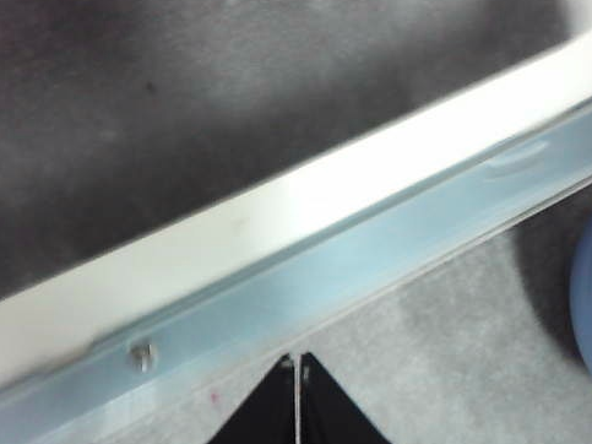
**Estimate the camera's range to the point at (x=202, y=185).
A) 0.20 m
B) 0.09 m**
A

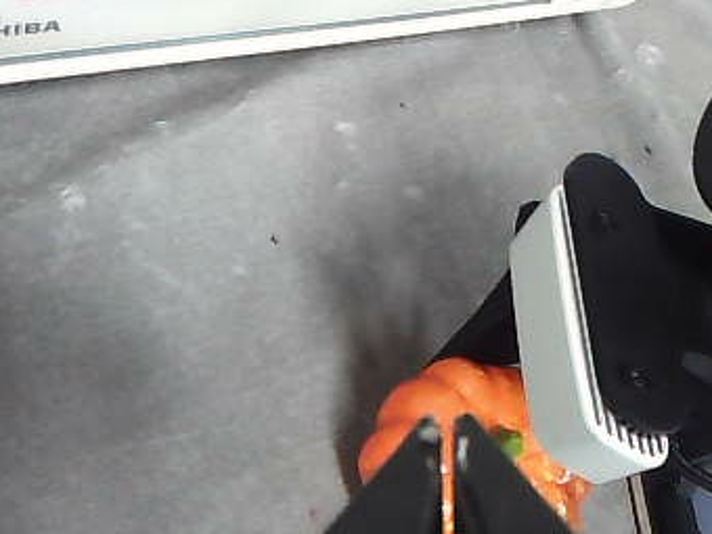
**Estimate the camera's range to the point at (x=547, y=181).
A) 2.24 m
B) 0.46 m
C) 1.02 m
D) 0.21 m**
B

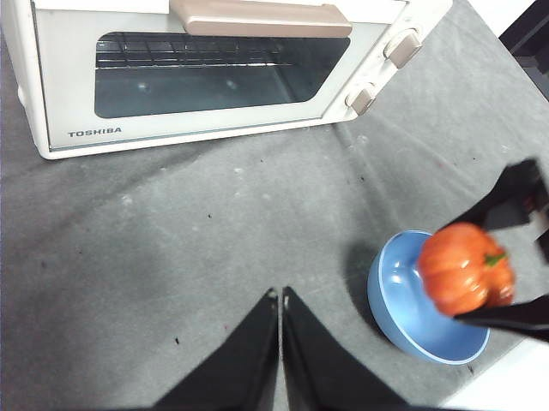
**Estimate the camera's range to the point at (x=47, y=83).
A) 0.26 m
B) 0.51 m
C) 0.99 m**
A

